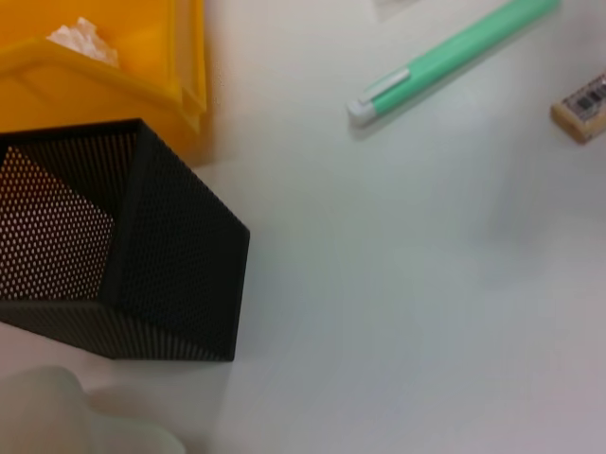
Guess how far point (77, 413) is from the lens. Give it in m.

0.247

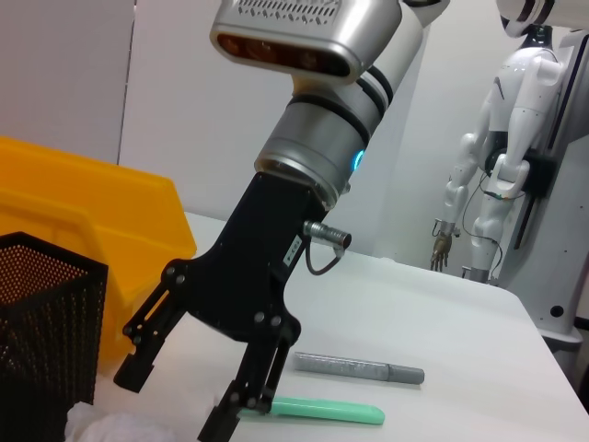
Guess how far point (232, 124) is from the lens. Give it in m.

0.808

